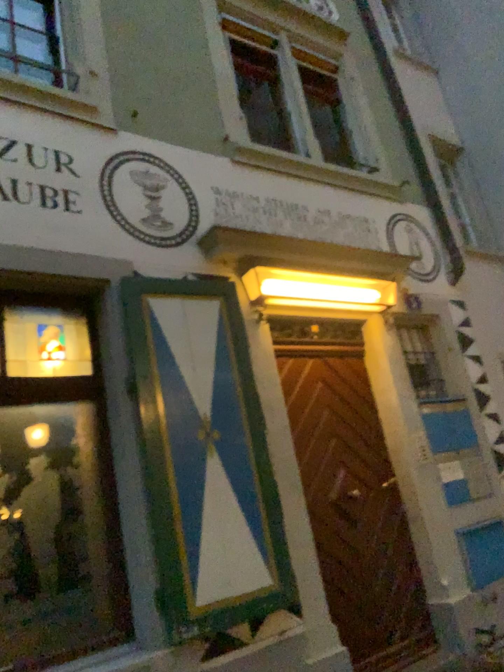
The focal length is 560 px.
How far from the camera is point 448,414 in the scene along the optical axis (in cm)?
457

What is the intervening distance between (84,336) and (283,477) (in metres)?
1.53

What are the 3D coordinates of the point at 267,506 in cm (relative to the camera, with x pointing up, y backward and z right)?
(-101, -319, 10)

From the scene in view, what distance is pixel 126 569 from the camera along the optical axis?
2.89 m

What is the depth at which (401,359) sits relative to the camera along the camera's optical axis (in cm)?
446

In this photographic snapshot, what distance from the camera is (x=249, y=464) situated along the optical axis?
10.5ft

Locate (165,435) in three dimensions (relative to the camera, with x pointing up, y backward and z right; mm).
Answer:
(-562, -2965, -449)

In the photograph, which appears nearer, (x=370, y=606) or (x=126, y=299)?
(x=126, y=299)

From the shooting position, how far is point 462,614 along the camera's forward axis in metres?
3.91

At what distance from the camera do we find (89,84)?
362cm

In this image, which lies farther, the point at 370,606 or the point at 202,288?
the point at 370,606

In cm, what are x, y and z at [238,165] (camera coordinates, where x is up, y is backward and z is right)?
(122, -419, -9)

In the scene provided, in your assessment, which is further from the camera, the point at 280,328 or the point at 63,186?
the point at 280,328

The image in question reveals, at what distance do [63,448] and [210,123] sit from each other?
101 inches

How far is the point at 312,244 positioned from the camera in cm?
415

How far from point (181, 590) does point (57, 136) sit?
2.61 metres

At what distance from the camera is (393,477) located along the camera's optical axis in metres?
4.22

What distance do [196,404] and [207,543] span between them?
28.9 inches

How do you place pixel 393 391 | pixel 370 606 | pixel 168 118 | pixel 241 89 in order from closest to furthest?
1. pixel 370 606
2. pixel 168 118
3. pixel 393 391
4. pixel 241 89

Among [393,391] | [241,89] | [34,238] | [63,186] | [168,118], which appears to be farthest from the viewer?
[241,89]

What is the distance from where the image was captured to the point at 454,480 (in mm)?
4352

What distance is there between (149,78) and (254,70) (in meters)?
1.34

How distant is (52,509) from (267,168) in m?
2.88
